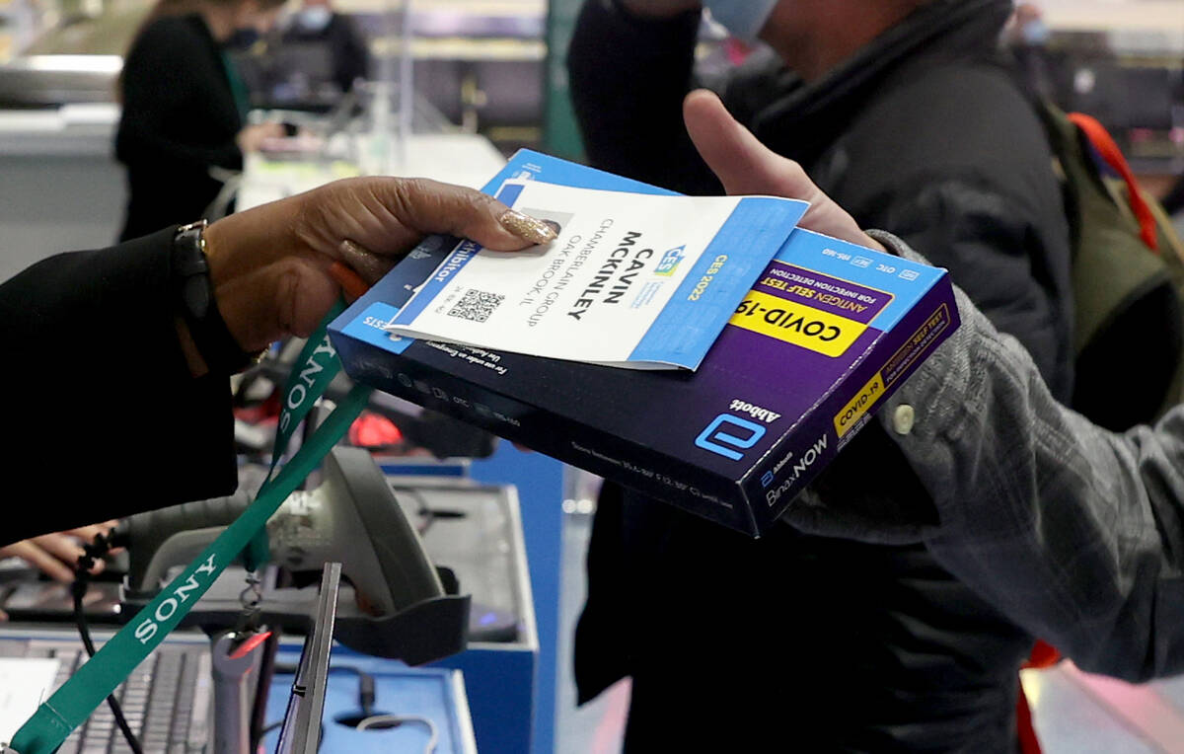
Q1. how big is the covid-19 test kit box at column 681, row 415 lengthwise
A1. close to 20 cm

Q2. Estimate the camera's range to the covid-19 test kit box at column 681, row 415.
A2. The covid-19 test kit box at column 681, row 415 sits about 63 cm away.

